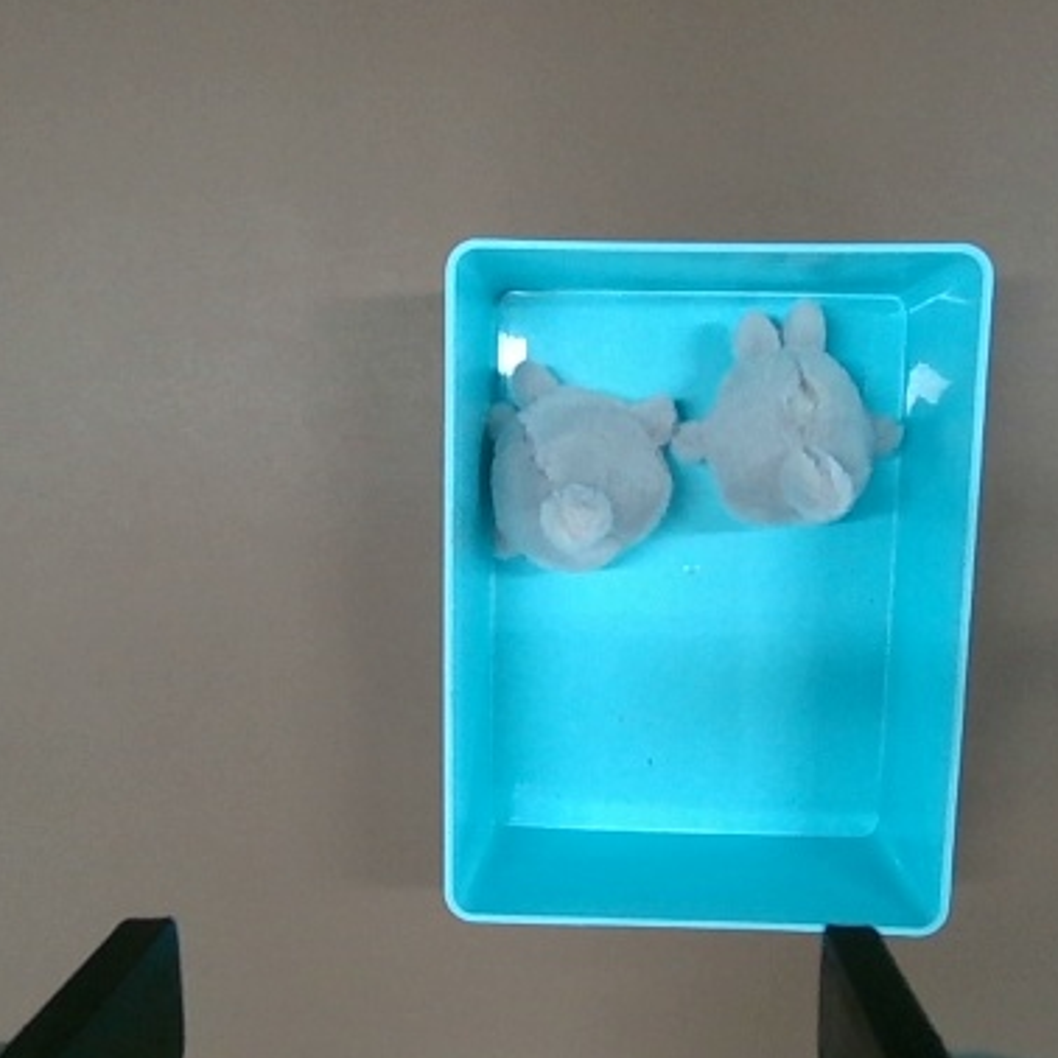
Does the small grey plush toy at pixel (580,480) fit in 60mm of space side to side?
No
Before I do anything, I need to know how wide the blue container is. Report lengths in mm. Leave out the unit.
246
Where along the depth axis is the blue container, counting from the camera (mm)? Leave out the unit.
612
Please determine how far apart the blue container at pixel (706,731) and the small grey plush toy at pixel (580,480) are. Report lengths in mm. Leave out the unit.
180
